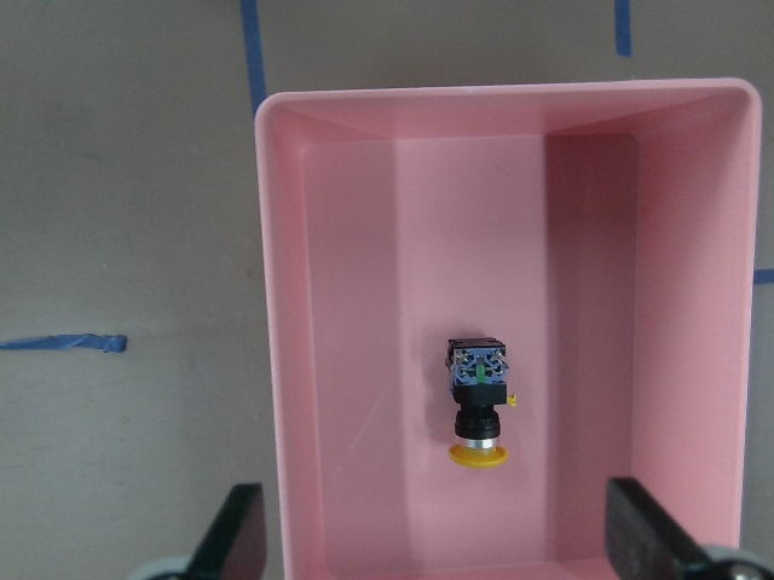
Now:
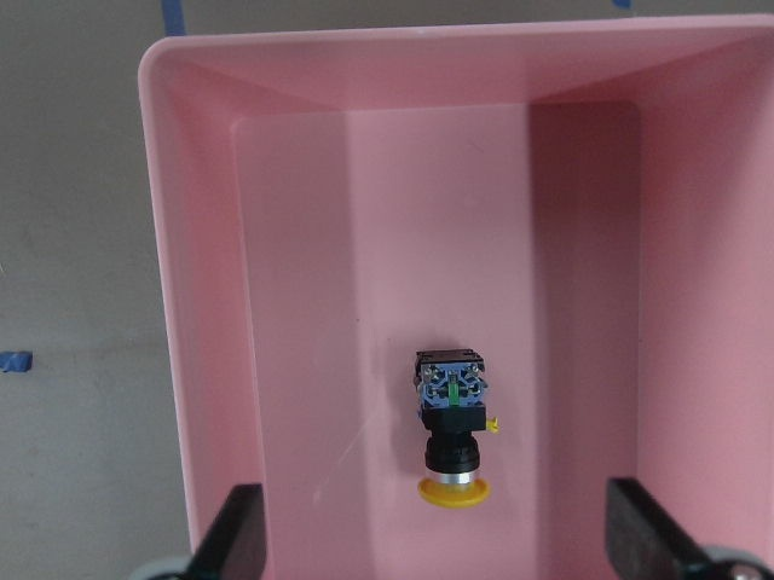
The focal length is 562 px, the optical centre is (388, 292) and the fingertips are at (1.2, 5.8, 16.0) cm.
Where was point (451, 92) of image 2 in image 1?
[483, 127]
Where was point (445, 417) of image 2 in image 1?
[473, 392]
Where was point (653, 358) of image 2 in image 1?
[646, 346]
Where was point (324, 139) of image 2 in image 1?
[376, 162]
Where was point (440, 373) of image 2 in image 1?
[470, 357]
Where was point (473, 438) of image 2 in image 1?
[495, 411]
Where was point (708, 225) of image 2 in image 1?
[691, 239]
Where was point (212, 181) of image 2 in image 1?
[291, 198]
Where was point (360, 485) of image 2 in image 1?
[399, 450]
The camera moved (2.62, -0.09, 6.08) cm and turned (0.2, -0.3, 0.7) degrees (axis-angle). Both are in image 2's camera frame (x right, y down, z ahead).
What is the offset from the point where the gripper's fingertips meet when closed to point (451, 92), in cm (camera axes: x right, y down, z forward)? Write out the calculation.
Same point in image 1: (483, 127)
Lens distortion: small
With the camera's turn undone = (483, 127) rotated by (-0.2, 0.3, -0.7) degrees = (484, 128)
Disparity in y = 128 - 92 = 36 px
Pixels from centre = 128 - 292 = -164 px
Depth = (focal length × move down - pixels from centre × move ahead) / disparity = (562 × (-0.09) - (-164) × 6.08) / 36 = (-50.58 - (-997.12)) / 36 = 946.54 / 36 = 26.3 cm
Right of the camera = (x - centre x) × depth / focal length = (451 - 388) × 26.3 / 562 = 2.9 cm
Down from the camera = (y - centre y) × depth / focal length = (92 - 292) × 26.3 / 562 = -9.4 cm
Offset = (right, down, depth) - fingertips = (2.9, -9.4, 26.3) - (1.2, 5.8, 16.0) = (1.7, -15.2, 10.3) cm
Would the fingertips close on that exact spot? no
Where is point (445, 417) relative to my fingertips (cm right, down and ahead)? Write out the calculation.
Same point in image 1: (473, 392)
Lens distortion: small
With the camera's turn undone = (473, 392) rotated by (-0.2, 0.3, -0.7) degrees = (477, 393)
Disparity in x = 477 - 445 = 32 px
Pixels from centre = 477 - 388 = 89 px
Depth = (focal length × move right - pixels from centre × move ahead) / disparity = (562 × 2.62 - 89 × 6.08) / 32 = (1472.44 - 541.12) / 32 = 931.32 / 32 = 29.1 cm
Right of the camera = (x - centre x) × depth / focal length = (445 - 388) × 29.1 / 562 = 3.0 cm
Down from the camera = (y - centre y) × depth / focal length = (417 - 292) × 29.1 / 562 = 6.5 cm
Offset = (right, down, depth) - fingertips = (3.0, 6.5, 29.1) - (1.2, 5.8, 16.0) = (1.8, 0.7, 13.1) cm
Would the fingertips close on that exact spot? no
